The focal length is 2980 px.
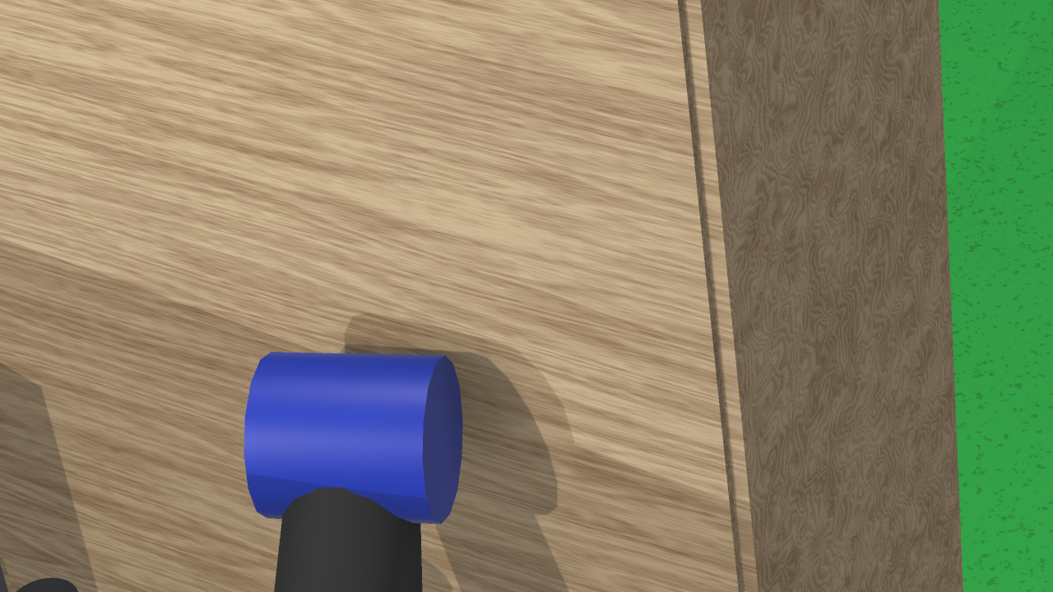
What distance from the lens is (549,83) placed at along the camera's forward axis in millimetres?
1194

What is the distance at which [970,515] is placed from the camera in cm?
276.5

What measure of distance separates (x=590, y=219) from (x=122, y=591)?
470 mm

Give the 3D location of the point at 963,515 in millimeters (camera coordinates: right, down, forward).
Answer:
(406, 203, 2766)

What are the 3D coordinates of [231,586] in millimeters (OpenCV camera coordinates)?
(-151, 149, 1527)

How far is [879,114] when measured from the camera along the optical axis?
1.304 m

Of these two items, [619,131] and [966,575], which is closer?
[619,131]

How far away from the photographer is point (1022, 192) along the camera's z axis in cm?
315.7

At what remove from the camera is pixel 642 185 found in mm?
1200

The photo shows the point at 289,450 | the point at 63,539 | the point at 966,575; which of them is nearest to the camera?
the point at 289,450

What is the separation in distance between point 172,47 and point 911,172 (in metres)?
0.337

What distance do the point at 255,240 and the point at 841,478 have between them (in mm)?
289

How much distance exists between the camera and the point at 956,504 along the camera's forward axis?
150.6 centimetres

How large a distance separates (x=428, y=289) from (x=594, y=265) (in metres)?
0.098

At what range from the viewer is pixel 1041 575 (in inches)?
105.88

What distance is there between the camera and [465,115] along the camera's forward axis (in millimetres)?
1231

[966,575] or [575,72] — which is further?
[966,575]

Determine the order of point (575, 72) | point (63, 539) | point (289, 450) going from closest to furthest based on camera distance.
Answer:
point (575, 72) → point (289, 450) → point (63, 539)

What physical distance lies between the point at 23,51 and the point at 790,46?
1.215ft

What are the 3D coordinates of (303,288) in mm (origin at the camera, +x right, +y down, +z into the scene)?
(-101, -4, 1354)

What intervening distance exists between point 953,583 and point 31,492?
48.5 cm

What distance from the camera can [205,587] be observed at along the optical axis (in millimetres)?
1540

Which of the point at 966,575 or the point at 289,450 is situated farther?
the point at 966,575
